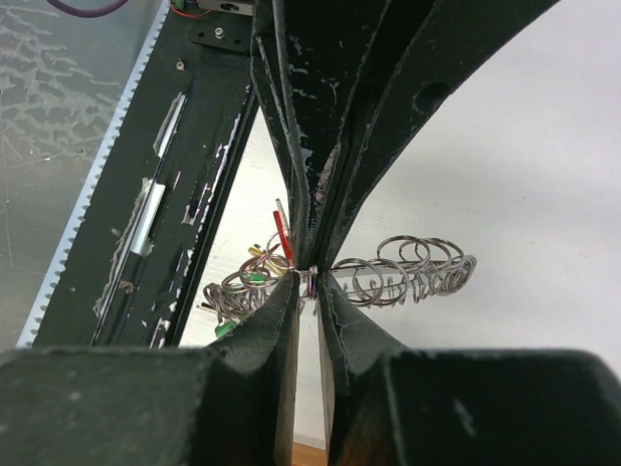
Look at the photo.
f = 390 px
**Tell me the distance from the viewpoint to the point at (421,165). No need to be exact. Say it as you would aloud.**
Fifteen inches

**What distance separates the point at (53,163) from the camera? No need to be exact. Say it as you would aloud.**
Fifteen inches

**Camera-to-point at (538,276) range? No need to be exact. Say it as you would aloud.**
Thirteen inches

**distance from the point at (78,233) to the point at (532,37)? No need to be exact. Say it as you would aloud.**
Nineteen inches

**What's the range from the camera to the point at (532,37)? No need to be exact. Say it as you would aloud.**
Sixteen inches

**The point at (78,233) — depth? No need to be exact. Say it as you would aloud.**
Fourteen inches

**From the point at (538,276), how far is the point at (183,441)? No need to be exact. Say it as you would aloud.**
Fifteen inches

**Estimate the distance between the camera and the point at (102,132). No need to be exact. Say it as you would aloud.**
Fifteen inches

